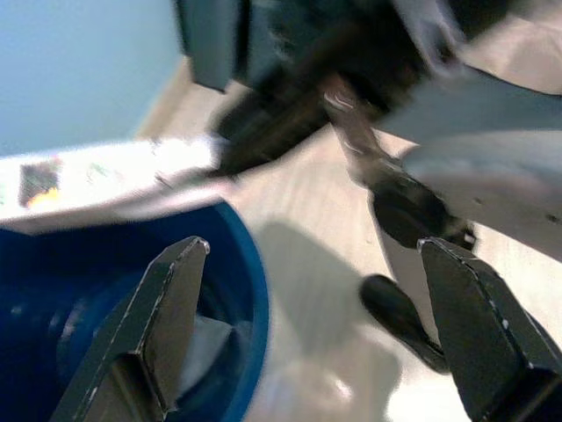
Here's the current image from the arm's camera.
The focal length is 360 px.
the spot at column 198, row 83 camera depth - 759 mm
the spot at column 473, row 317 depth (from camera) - 80 mm
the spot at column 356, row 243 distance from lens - 683 mm
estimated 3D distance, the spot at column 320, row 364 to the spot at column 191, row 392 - 206 mm
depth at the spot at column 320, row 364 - 571 mm
